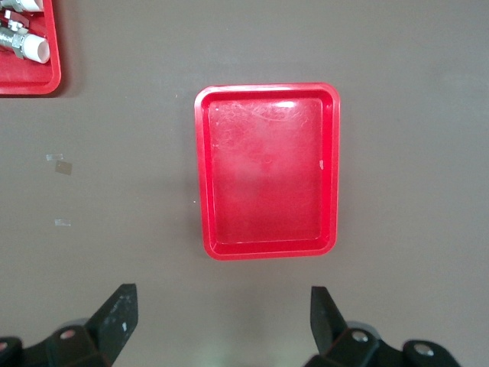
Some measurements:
> the tray at (269, 138) less than 200 mm from the end effector fingertips
no
